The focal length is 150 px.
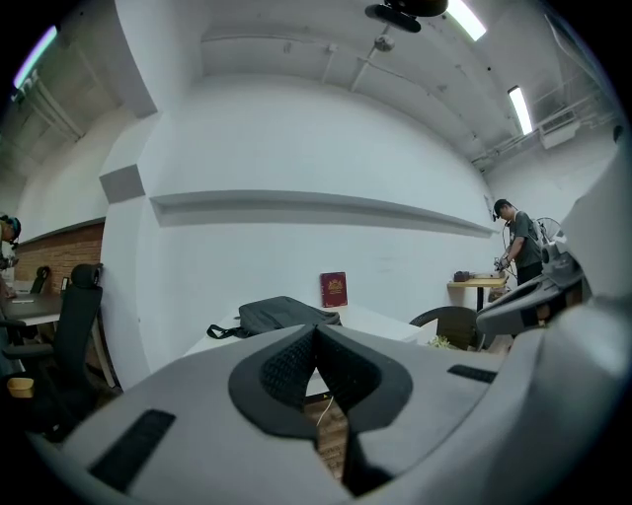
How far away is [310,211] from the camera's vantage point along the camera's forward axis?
1062 mm

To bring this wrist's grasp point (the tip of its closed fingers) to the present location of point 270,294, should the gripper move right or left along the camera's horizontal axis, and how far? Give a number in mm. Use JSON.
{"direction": "left", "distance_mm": 300}

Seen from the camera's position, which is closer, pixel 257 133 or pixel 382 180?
pixel 257 133

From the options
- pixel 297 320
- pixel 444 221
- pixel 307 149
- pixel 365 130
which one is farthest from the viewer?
pixel 444 221

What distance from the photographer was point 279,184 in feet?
2.811

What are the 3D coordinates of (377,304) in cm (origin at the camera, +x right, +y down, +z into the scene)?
(49.7, 41.4, 111.6)

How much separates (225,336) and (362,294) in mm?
931

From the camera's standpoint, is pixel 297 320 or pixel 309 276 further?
pixel 309 276

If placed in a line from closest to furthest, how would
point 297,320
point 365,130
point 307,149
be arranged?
point 297,320, point 307,149, point 365,130

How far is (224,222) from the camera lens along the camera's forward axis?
35.07 inches

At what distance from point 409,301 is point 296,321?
114.7 centimetres

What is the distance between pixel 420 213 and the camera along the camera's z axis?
1339 mm

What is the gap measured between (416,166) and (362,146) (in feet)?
2.260

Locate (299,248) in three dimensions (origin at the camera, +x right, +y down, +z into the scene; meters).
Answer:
(-0.110, -0.033, 1.006)

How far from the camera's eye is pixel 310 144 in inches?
37.52

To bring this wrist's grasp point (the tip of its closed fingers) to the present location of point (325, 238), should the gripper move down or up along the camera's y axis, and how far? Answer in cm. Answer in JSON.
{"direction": "up", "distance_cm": 16.0}

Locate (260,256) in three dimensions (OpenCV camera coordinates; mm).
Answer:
(-358, 26, 928)

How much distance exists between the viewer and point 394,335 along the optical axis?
460mm

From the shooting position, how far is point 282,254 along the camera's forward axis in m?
0.969

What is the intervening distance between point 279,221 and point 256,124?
0.779 m

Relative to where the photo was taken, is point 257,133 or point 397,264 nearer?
point 257,133

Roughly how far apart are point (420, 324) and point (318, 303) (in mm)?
807

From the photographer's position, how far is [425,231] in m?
1.398

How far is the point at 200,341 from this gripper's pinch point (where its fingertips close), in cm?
60.1

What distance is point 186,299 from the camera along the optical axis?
0.758 m

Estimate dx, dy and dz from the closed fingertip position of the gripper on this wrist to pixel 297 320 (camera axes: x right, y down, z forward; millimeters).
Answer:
(-85, 231, 487)

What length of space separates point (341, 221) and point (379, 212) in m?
0.408
